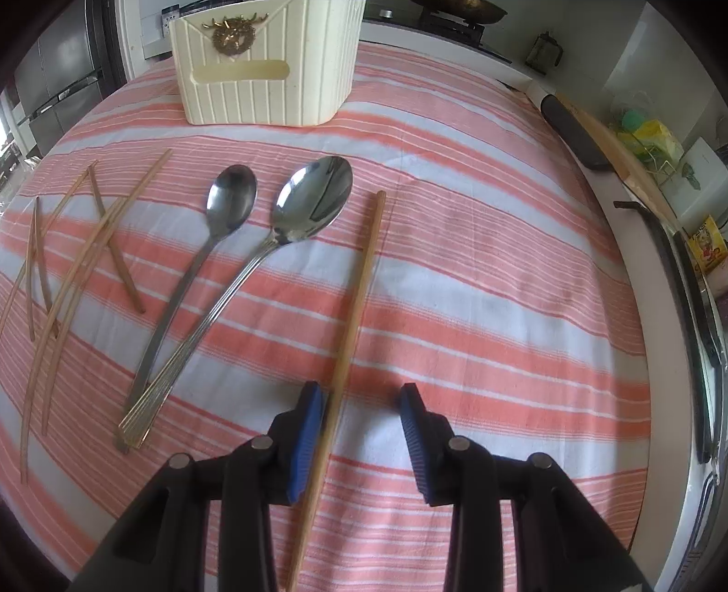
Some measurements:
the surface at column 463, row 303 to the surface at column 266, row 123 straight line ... 226 millimetres
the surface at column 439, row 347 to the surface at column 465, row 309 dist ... 30 millimetres
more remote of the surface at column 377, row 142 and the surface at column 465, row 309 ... the surface at column 377, row 142
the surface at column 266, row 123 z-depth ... 212 millimetres
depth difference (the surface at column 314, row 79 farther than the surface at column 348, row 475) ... 68 millimetres
